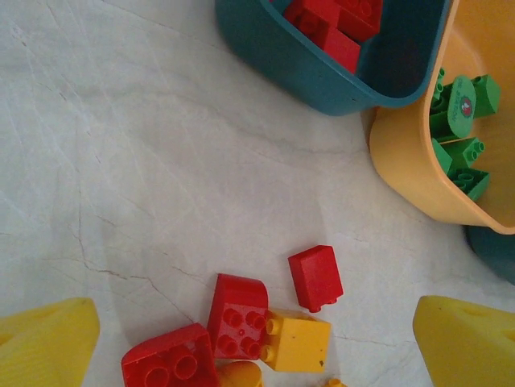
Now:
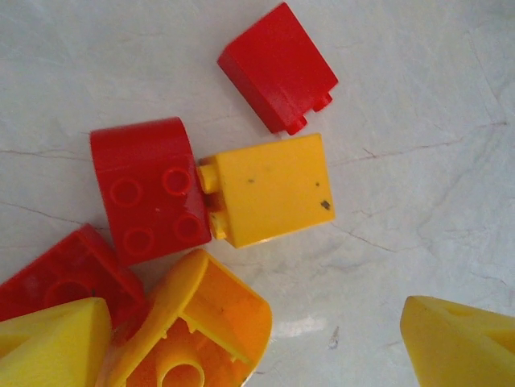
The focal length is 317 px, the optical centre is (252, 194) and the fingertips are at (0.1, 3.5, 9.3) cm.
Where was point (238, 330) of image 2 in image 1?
out of view
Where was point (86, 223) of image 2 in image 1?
[197, 322]
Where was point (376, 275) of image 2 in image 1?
out of view
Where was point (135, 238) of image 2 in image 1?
[226, 344]
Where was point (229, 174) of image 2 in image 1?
[286, 330]
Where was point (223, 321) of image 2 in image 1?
out of view
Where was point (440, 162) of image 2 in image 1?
[380, 355]
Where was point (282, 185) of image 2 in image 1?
[306, 345]
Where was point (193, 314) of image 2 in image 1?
out of view
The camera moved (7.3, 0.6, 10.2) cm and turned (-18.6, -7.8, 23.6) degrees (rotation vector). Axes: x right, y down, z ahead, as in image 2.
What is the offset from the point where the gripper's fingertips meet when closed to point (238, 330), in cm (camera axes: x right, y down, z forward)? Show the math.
In image 1: out of view, so can't triangulate
Depth by eye ≈ 10.1 cm
Right of the camera = (x - centre x) × depth / focal length = (238 - 252) × 10.1 / 317 = -0.4 cm
Down from the camera = (y - centre y) × depth / focal length = (330 - 194) × 10.1 / 317 = 4.3 cm
From the fingertips = (right, down, depth) - fingertips = (-0.4, 4.3, 10.1) - (0.1, 3.5, 9.3) = (-0.5, 0.8, 0.8) cm
Would closing now pinch that exact spot? maybe
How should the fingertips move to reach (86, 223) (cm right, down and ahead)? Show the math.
In image 1: (197, 322)
Lens distortion: small
Without the rotation = (197, 322) rotated by (18.6, 7.8, -23.6) degrees = (274, 217)
Shift in x = 274 - 86 = 188 px
Pixels from centre = 274 - 252 = 22 px
Depth = (focal length × move right - pixels from centre × move ahead) / shift = (317 × 7.3 - 22 × 10.2) / 188 = (2314.1 - 224.4) / 188 = 2089.7 / 188 = 11.1 cm
Right of the camera = (x - centre x) × depth / focal length = (86 - 252) × 11.1 / 317 = -5.8 cm
Down from the camera = (y - centre y) × depth / focal length = (223 - 194) × 11.1 / 317 = 1.0 cm
From the fingertips = (right, down, depth) - fingertips = (-5.8, 1.0, 11.1) - (0.1, 3.5, 9.3) = (-5.9, -2.5, 1.8) cm
Would closing now pinch that exact spot? no
